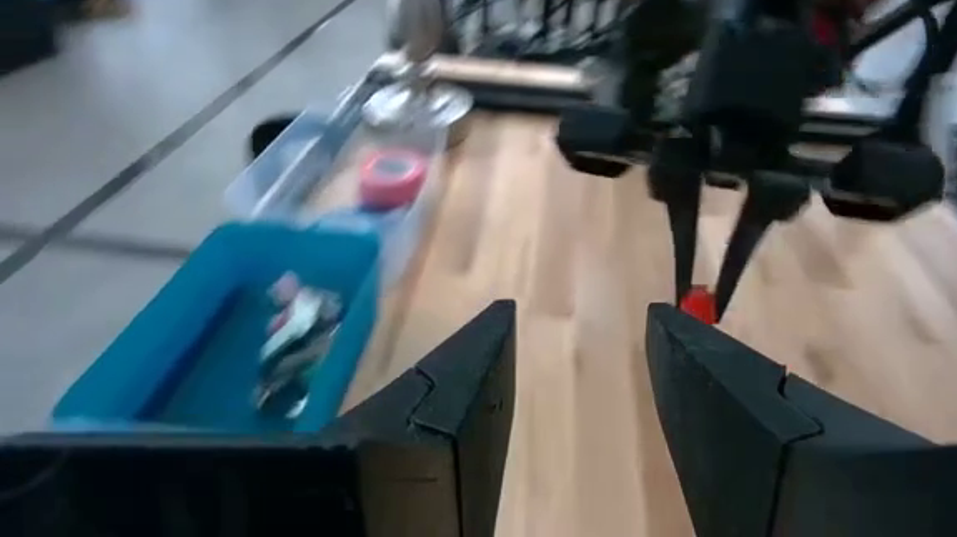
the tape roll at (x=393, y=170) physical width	2.2 inches
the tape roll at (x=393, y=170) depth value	19.9 inches
